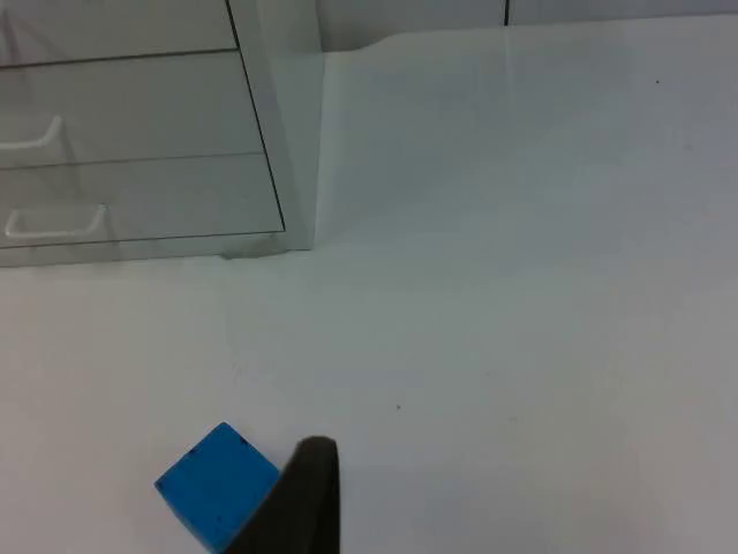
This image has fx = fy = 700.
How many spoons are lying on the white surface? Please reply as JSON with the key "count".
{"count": 0}
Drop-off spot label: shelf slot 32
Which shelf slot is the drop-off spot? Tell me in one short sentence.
The drop-off spot is shelf slot 32.
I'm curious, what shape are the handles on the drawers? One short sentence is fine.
The handles are shaped like a wide, shallow U.
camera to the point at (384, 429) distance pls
Maybe 43.6cm.
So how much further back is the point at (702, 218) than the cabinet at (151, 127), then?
Just about 7.8cm.
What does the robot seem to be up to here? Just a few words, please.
Reaching for a block
